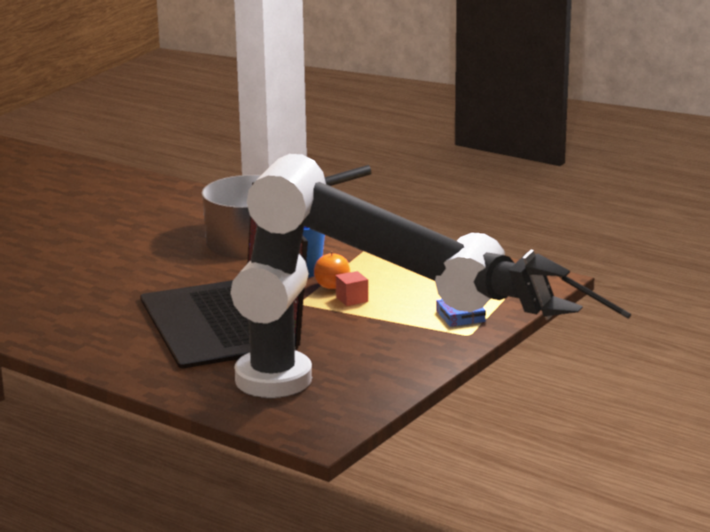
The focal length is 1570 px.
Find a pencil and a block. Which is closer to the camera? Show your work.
Pencil: pixel (596, 296), depth ≈ 249.2 cm
Block: pixel (351, 288), depth ≈ 303.3 cm
Comparison: 249.2 < 303.3
Answer: pencil
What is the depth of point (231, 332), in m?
2.912
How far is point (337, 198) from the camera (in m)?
2.597
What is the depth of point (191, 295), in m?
3.070
